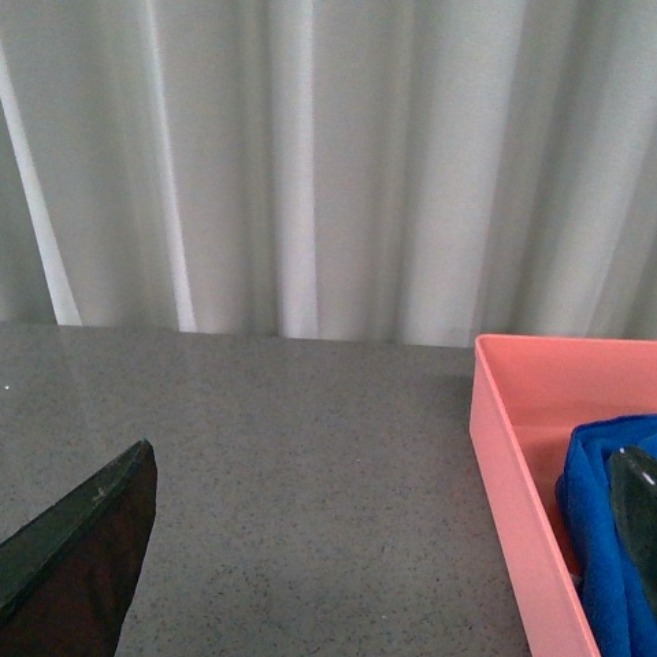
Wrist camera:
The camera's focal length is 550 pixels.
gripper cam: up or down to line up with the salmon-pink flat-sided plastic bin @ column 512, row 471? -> Down
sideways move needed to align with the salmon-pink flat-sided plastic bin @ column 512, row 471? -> 0.122 m to the right
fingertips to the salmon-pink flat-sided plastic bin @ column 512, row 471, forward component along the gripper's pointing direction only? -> 0.209 m
